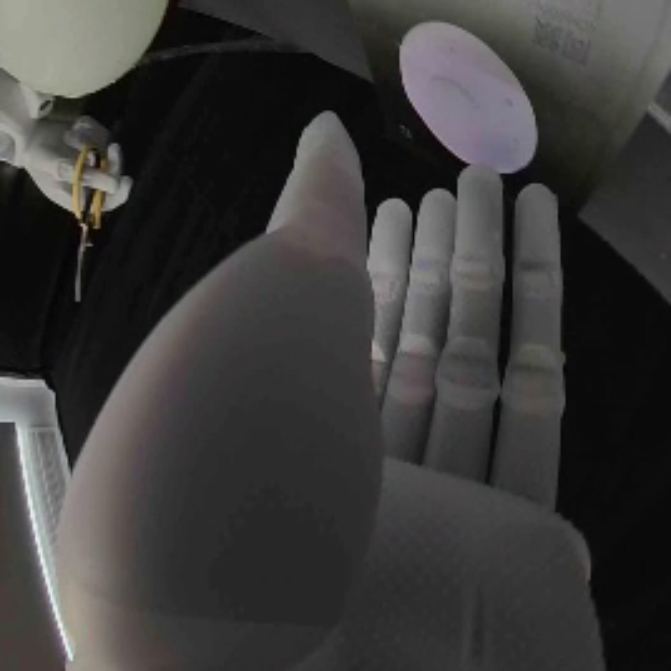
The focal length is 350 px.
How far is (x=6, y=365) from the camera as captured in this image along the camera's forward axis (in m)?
1.02

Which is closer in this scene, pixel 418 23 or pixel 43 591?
pixel 418 23

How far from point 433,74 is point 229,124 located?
2.532 ft

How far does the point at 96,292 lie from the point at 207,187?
61.4 cm

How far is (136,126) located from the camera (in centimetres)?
95.1

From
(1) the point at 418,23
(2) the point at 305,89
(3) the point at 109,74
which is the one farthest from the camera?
(2) the point at 305,89

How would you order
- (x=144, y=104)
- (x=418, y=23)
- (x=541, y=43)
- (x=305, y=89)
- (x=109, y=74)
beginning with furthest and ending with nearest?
(x=144, y=104) > (x=305, y=89) > (x=109, y=74) > (x=418, y=23) > (x=541, y=43)

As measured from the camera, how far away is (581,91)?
96mm

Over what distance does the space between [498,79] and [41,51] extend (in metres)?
0.27

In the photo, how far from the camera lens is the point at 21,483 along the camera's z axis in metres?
0.92

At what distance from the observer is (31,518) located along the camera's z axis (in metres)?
0.88

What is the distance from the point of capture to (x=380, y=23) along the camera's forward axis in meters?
0.14

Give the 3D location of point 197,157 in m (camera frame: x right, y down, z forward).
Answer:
(-0.373, -0.386, 0.824)

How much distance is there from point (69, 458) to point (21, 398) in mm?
329

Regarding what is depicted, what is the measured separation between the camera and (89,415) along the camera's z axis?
3.328 feet

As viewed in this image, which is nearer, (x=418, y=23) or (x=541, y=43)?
(x=541, y=43)

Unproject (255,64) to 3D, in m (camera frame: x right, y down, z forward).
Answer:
(-0.198, -0.560, 0.751)

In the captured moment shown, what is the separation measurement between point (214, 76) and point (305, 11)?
2.513ft

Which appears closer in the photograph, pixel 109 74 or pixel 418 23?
pixel 418 23

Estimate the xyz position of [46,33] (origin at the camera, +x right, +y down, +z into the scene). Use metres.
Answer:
(-0.183, -0.151, 0.130)

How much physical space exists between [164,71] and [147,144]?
8.23 inches

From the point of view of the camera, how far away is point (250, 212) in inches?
28.58

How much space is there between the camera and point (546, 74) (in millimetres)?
103
